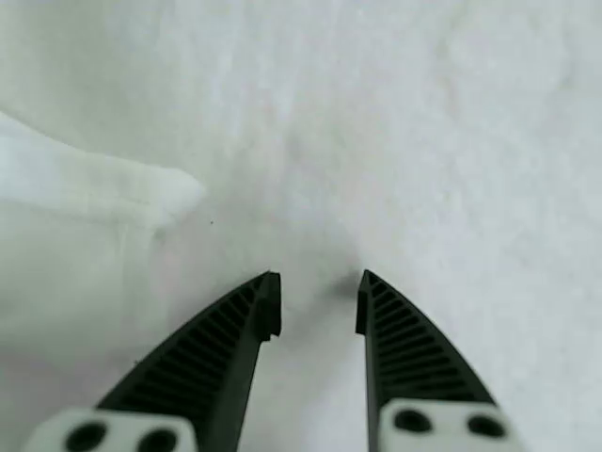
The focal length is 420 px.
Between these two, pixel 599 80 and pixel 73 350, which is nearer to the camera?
pixel 599 80

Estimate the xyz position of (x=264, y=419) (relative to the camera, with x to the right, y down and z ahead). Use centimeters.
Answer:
(-1.2, 6.3, 13.9)

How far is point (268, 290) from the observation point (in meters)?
0.118

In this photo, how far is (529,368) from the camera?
0.419 feet

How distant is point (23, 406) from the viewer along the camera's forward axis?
0.148 metres

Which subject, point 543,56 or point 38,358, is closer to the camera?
point 543,56

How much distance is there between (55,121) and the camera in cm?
13.5

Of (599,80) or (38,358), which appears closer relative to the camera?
(599,80)

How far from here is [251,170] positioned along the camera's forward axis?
5.12 inches

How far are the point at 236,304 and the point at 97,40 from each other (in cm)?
9.1

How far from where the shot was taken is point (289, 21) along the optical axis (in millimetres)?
124

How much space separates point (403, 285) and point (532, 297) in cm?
3.8

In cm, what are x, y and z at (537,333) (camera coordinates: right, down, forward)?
(7.1, 3.2, 12.7)

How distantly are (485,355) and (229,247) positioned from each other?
8.5cm

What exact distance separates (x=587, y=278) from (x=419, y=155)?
0.196 feet

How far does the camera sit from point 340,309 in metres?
0.132

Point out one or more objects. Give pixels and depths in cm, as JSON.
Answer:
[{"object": "white cloth", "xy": [66, 245], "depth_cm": 13.9}]

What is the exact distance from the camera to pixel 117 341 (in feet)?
0.466
